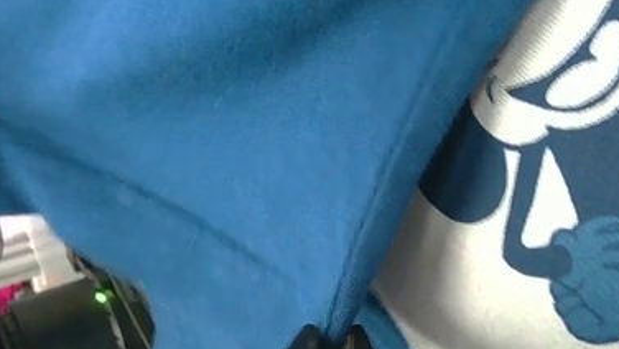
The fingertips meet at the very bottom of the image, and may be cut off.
required lateral move for the cloth seen at [206, 68]: left
lens-to-cloth seen at [206, 68] distance (centimeters): 15.4
